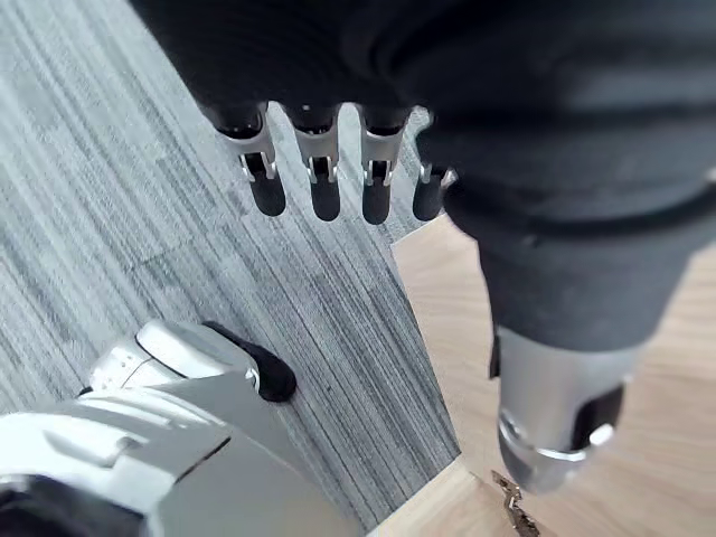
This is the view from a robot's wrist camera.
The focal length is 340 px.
**How far does the camera sit from the point at (251, 450) (centimeters)?**
about 15.7 centimeters

**Work out how far the carpet at (135, 134) is from the point at (251, 450). (in centimeters)**
about 59.0 centimeters

**which is nearer, the point at (581, 489) or the carpet at (135, 134)**
the point at (581, 489)

**Looking from the camera, how much further away is the point at (675, 329) than the point at (278, 208) (centimeters)?**
about 3.8 centimeters

